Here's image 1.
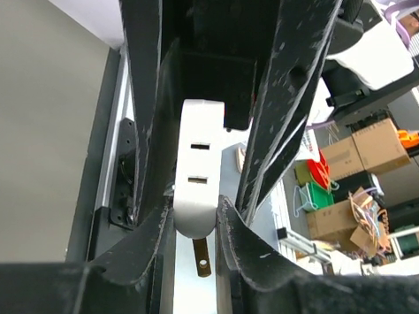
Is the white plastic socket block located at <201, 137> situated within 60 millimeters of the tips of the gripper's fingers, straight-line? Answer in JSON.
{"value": true}
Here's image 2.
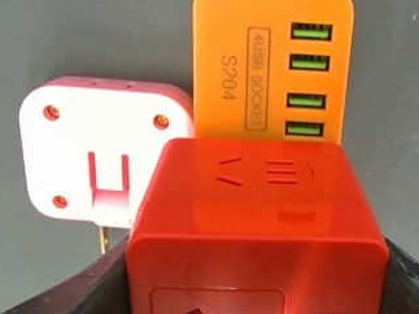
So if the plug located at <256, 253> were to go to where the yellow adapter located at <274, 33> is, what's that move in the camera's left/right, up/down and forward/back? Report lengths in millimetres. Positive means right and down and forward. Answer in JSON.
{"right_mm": 4, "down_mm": -61, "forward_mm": 43}
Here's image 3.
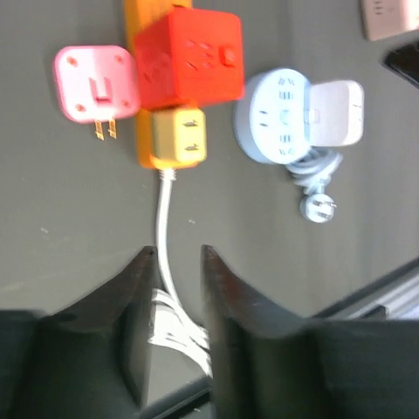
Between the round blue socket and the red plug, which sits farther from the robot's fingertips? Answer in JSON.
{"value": "round blue socket"}
